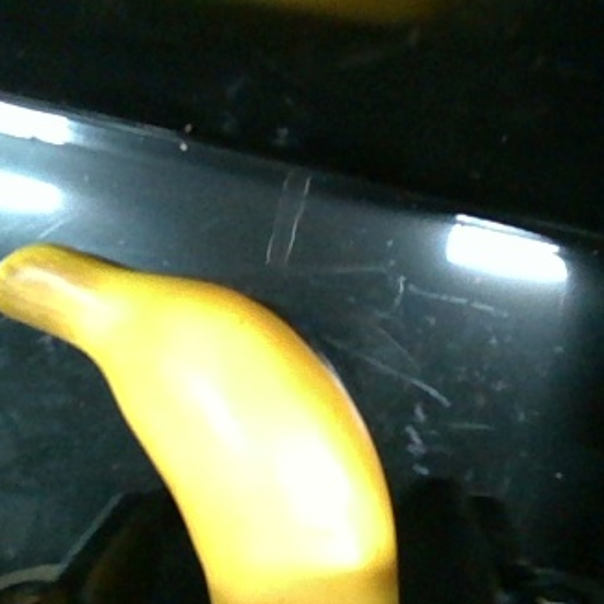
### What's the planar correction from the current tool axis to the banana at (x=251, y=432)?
0.5 cm left; 4.4 cm up.

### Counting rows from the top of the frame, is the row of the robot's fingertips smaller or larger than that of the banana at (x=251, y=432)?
Larger.

